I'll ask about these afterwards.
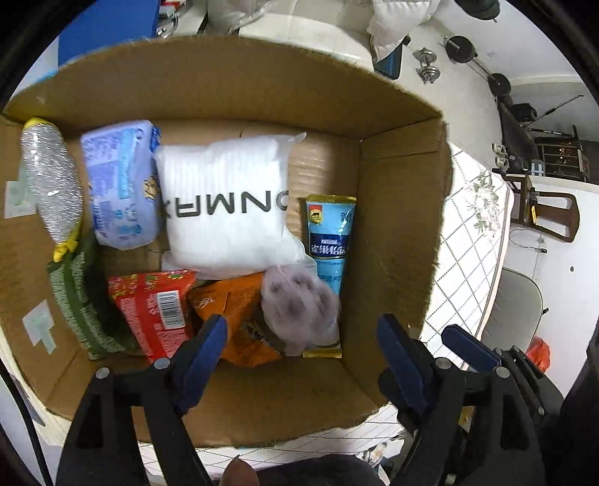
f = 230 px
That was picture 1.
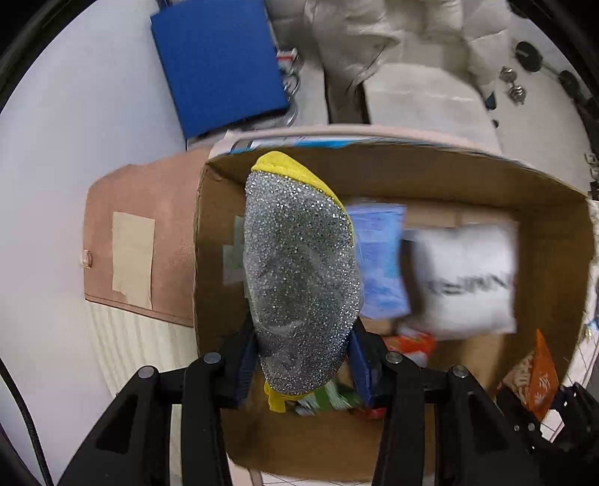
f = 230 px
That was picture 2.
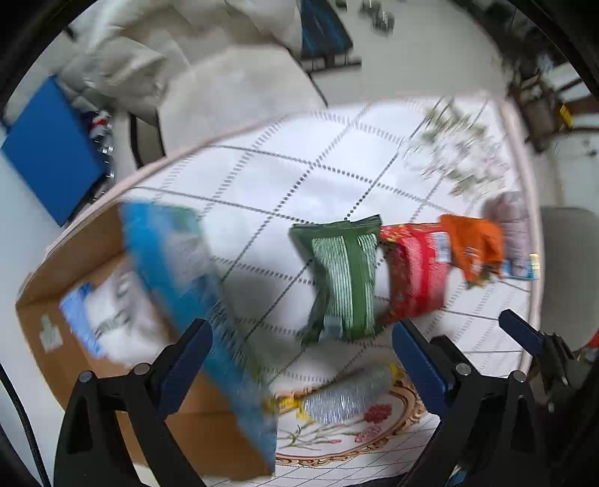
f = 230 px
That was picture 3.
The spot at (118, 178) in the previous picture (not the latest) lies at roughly 26.6 centimetres from the camera.
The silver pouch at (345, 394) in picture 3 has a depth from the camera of 22.5 centimetres.
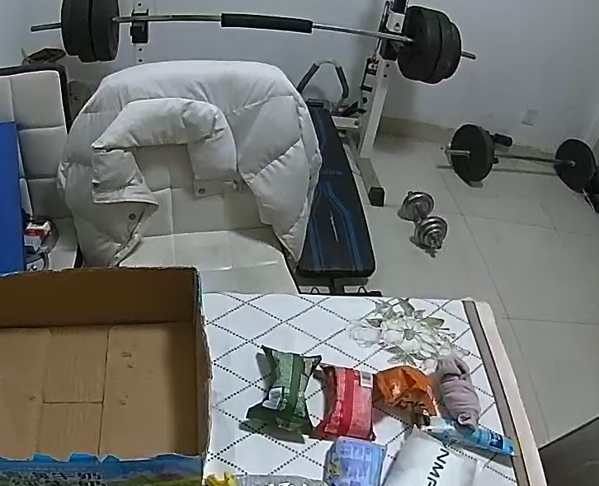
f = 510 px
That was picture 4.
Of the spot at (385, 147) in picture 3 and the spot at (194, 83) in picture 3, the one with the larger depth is the spot at (194, 83) in picture 3.
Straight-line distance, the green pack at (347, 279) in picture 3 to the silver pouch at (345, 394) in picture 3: 14.6 centimetres.
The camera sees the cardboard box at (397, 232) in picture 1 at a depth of 17.2 centimetres.
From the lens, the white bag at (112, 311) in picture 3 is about 15.4 centimetres away.
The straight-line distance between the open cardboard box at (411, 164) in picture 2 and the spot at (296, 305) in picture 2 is 10.4 centimetres.
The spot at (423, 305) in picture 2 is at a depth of 16.6 centimetres.
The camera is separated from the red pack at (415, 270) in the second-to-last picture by 19.3 centimetres.
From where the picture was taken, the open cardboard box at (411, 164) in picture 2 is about 11.8 centimetres away.
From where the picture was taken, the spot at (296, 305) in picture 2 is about 8.8 centimetres away.
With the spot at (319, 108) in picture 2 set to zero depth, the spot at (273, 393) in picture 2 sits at -40.3 centimetres.
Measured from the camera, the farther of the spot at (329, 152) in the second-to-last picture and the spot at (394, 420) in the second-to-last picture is the spot at (394, 420) in the second-to-last picture.
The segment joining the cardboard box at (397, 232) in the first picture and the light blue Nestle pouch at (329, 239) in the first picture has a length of 6.1 centimetres.
